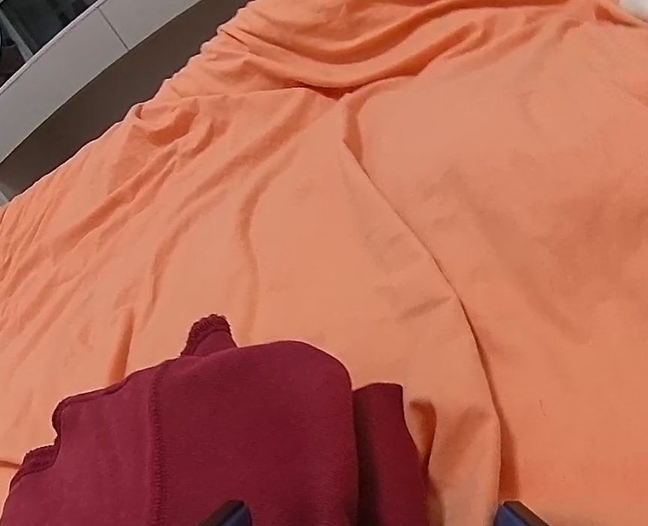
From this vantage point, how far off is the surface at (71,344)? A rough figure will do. About 48 centimeters.
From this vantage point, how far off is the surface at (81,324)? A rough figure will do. About 51 centimeters.
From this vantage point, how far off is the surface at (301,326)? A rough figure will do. About 31 centimeters.
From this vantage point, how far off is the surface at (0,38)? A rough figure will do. About 172 centimeters.
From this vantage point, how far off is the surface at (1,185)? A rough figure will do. About 180 centimeters.
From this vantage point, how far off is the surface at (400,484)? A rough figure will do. About 16 centimeters.
